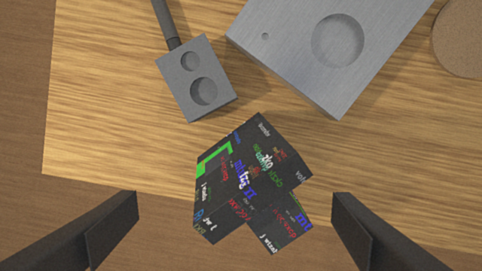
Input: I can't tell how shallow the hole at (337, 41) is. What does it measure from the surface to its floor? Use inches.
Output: 0.3 in
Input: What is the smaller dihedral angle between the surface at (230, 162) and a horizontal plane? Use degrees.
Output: 73°
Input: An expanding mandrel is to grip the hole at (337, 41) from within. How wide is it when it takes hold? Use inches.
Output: 2.1 in
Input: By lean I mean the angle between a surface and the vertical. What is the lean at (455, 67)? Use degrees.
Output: 90°
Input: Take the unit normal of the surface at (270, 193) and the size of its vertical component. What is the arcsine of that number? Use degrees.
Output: 73°
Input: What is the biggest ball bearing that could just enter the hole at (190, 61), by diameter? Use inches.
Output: 0.8 in
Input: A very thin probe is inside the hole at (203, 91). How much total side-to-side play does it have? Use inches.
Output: 1.2 in
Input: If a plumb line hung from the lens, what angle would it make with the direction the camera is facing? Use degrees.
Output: 6°
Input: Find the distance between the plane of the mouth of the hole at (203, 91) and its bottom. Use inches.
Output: 0.3 in
